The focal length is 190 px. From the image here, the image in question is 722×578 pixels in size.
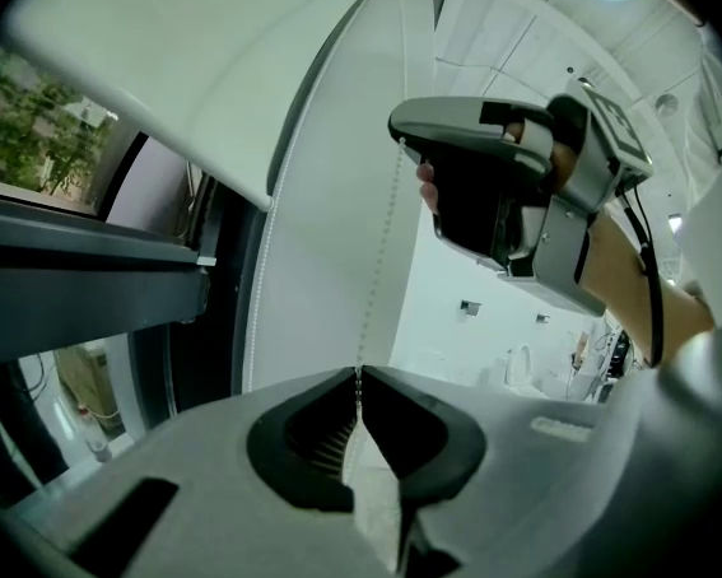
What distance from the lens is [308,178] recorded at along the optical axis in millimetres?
259

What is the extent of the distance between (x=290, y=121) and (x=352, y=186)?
152 millimetres

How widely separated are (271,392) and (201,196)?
0.246 meters

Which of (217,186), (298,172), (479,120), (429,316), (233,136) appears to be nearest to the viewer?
(479,120)

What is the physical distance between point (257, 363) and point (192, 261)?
7.24 inches

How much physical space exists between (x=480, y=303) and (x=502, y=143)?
201.6cm

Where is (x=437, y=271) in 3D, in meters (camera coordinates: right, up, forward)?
(0.724, 0.158, 1.756)

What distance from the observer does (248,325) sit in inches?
10.42

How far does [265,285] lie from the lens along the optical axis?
0.269 meters

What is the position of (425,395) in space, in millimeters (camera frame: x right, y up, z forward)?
(27, -44, 73)

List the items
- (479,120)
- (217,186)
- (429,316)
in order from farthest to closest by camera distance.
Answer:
(429,316), (217,186), (479,120)

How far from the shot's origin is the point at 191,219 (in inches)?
7.10

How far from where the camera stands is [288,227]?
0.865 feet

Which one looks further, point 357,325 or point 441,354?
point 441,354

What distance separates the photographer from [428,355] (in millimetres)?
1762

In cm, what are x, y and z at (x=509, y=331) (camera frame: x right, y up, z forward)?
(160.2, -47.4, 178.5)

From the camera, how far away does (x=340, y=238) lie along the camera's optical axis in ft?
0.871

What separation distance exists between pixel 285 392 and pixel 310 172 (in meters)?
0.293

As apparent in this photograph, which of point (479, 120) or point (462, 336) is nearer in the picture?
point (479, 120)

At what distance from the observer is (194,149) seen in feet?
0.333

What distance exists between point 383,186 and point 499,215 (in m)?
0.188

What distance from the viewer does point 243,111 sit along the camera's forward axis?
13.8 cm

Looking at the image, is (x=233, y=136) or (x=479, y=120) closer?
(x=479, y=120)
